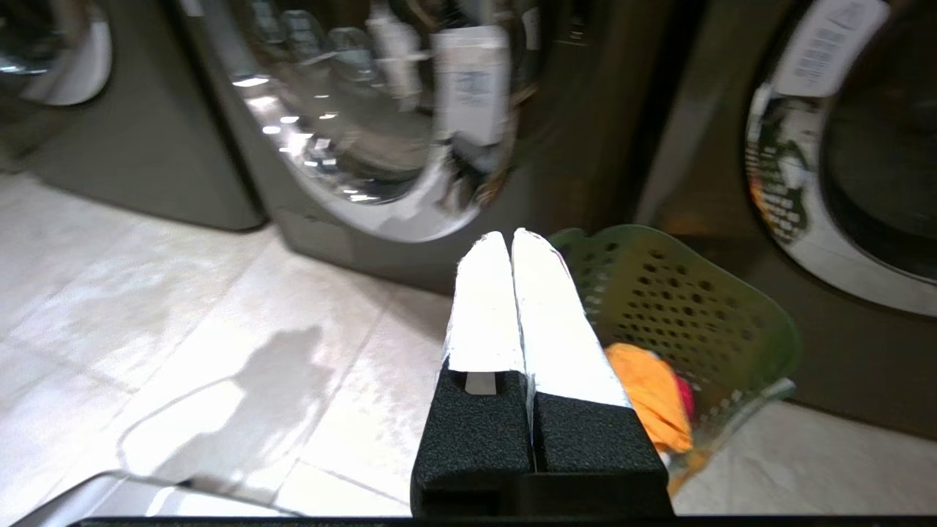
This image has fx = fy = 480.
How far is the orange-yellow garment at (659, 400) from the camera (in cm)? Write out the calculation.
True span: about 19.4 cm
Opposite edges: (629, 344), (686, 451)
Span in pixels = sqrt((686 - 629)^2 + (451 - 344)^2) = 121 px
Distance = focal length * true span / span in pixels = 480 * 19.4 / 121 = 77.0 cm
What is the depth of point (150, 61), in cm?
78.4
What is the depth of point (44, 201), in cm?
118.5
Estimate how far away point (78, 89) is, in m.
0.861
